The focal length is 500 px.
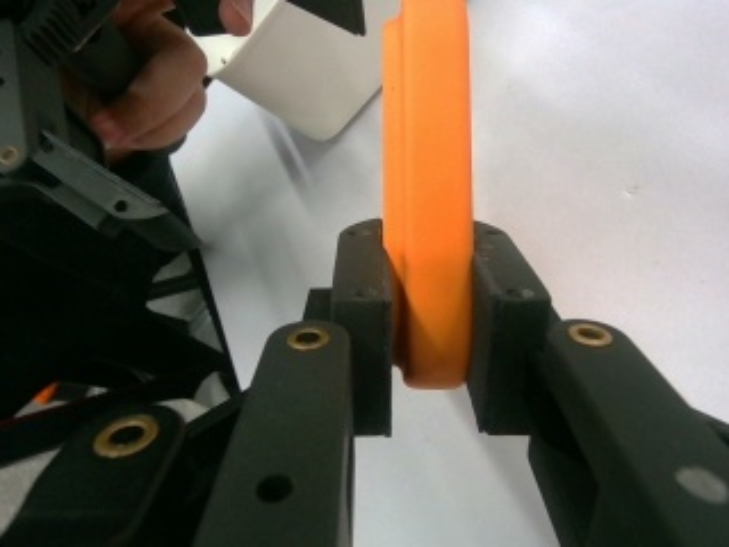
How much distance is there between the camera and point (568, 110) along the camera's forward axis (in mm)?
241

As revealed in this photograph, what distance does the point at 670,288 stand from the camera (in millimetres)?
187

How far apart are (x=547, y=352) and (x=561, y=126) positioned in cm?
20.0

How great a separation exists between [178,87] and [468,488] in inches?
8.16

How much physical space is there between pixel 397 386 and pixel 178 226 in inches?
6.26

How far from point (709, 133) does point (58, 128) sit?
236 millimetres

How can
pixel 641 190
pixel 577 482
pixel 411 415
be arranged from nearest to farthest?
pixel 577 482 < pixel 641 190 < pixel 411 415

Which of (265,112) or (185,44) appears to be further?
(265,112)

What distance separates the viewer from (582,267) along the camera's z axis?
212mm

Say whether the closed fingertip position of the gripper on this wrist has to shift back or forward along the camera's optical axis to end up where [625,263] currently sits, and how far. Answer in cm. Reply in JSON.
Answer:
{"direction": "forward", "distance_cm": 8.9}

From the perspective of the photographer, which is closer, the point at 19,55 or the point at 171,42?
the point at 19,55

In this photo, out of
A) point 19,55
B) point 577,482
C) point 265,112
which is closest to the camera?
point 577,482

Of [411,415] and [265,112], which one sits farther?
[265,112]

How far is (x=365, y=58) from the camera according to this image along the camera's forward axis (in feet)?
1.014

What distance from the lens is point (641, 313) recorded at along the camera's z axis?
192mm

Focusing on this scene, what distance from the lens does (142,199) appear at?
0.399 ft

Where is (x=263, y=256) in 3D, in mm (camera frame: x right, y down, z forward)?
(-73, -12, 363)

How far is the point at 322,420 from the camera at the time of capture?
0.058 metres

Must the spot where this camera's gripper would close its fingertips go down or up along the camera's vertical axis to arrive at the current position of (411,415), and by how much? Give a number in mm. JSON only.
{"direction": "down", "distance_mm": 64}

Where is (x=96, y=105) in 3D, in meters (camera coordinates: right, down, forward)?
(-0.105, -0.066, 0.197)

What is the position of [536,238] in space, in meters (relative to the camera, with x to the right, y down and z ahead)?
(0.081, -0.017, 0.231)

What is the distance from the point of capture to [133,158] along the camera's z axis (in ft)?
0.854

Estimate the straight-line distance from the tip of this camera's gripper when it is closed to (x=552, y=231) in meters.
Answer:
0.139

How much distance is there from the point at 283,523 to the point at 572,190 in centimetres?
21.8

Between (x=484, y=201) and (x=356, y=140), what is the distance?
11.8cm

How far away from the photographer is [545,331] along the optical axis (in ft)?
0.249

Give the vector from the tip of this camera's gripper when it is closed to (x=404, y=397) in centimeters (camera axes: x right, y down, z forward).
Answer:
(0.7, 5.6, 13.8)
